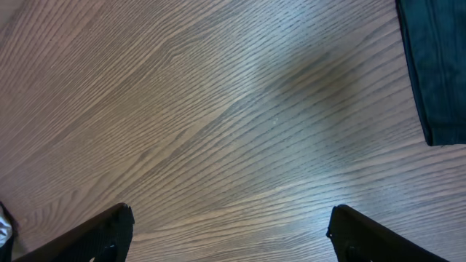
Operator: which direction should the robot hand go, and how much, to face the garment near 432,18 straight on
Reply in plain English.
Robot: Getting the TCP in line with the garment near 432,18 takes 168 millimetres right and 75 millimetres up.
Operator: Along the tool's pointing axis, how far past the tip is the garment near 432,18? Reply in plain English.
Robot: Depth-wise, along the approach, the garment near 432,18 lies in front of the fingers by 147 millimetres.
